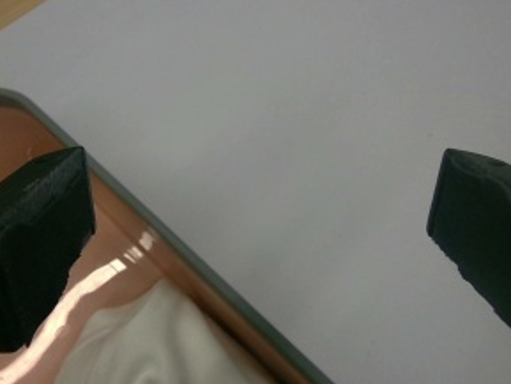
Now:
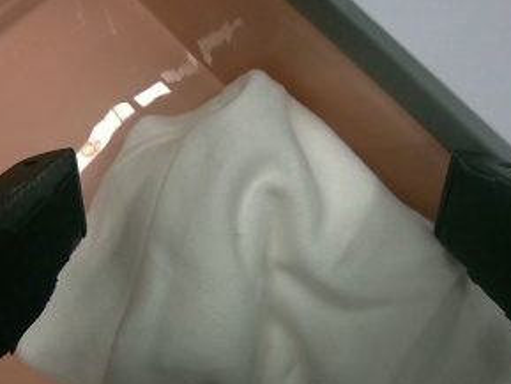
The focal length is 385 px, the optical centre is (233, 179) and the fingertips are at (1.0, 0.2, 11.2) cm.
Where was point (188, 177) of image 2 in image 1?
[97, 374]
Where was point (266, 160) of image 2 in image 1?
[146, 361]
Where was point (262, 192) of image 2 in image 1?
[144, 383]
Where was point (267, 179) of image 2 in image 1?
[147, 374]
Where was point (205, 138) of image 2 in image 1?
[112, 346]
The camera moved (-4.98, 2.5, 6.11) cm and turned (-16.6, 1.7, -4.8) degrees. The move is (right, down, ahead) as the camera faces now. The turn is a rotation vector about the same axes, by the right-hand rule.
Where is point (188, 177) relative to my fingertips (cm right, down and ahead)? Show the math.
Same point in image 1: (97, 374)
Lens distortion: small
With the camera's turn undone = (97, 374) rotated by (16.6, -1.7, 4.8) degrees = (87, 239)
Parallax in x = 87 - 188 = -101 px
Pixels from centre = 87 - 233 = -146 px
Depth = (focal length · move right - pixels from centre · move ahead) / parallax = (385 · (-4.98) - (-146) · 6.11) / (-101) = (-1917.3 - (-892.06)) / (-101) = -1025.24 / (-101) = 10.2 cm
Right of the camera = (x - centre x) · depth / focal length = (188 - 233) · 10.2 / 385 = -1.2 cm
Down from the camera = (y - centre y) · depth / focal length = (177 - 179) · 10.2 / 385 = -0.1 cm
Offset = (right, down, depth) - fingertips = (-1.2, -0.1, 10.2) - (1.0, 0.2, 11.2) = (-2.2, -0.3, -1.0) cm
Between the fingers? maybe
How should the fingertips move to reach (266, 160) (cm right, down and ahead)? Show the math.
Same point in image 1: (146, 361)
Lens distortion: small
With the camera's turn undone = (146, 361) rotated by (16.6, -1.7, 4.8) degrees = (132, 231)
Parallax in x = 132 - 266 = -134 px
Pixels from centre = 132 - 233 = -101 px
Depth = (focal length · move right - pixels from centre · move ahead) / parallax = (385 · (-4.98) - (-101) · 6.11) / (-134) = (-1917.3 - (-617.11)) / (-134) = -1300.19 / (-134) = 9.7 cm
Right of the camera = (x - centre x) · depth / focal length = (266 - 233) · 9.7 / 385 = 0.8 cm
Down from the camera = (y - centre y) · depth / focal length = (160 - 179) · 9.7 / 385 = -0.5 cm
Offset = (right, down, depth) - fingertips = (0.8, -0.5, 9.7) - (1.0, 0.2, 11.2) = (-0.2, -0.7, -1.5) cm
Between the fingers? maybe
